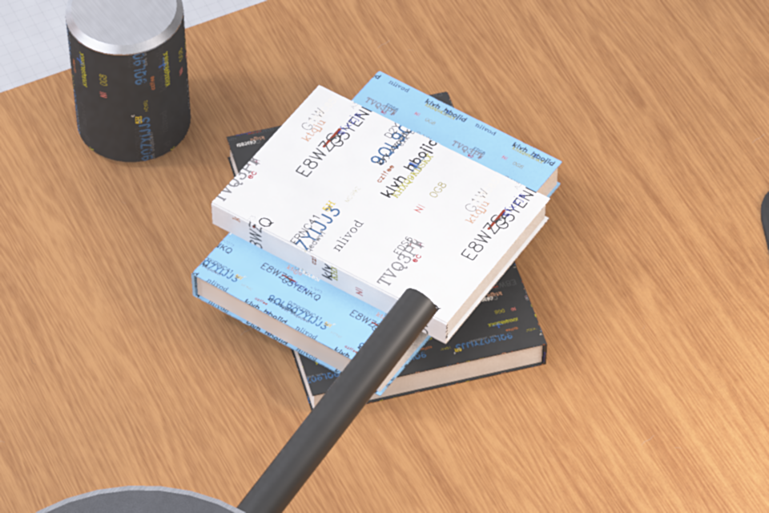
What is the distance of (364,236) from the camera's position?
2.00 metres

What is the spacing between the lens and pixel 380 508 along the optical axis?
194.8 cm

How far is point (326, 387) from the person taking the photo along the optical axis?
1.98 meters

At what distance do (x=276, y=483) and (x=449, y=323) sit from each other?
20.3 centimetres

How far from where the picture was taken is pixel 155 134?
2.10m

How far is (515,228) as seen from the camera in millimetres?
2005

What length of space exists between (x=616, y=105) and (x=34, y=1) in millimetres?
1174

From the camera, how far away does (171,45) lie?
2054 mm

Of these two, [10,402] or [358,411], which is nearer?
[358,411]

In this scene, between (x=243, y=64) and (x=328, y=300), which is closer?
(x=328, y=300)

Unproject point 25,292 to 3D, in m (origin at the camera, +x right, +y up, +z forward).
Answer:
(-0.224, -0.023, 2.053)

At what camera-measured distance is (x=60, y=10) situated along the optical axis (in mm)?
3201

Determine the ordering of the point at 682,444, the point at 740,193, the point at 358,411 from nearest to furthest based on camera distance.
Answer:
the point at 358,411, the point at 682,444, the point at 740,193

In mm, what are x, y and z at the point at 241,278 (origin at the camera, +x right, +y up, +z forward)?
(-87, -13, 2006)

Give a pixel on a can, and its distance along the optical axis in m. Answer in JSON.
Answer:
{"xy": [129, 76], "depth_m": 2.054}

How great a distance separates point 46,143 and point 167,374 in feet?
0.68

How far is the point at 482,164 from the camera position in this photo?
206.4cm

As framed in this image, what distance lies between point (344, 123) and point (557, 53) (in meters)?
0.19
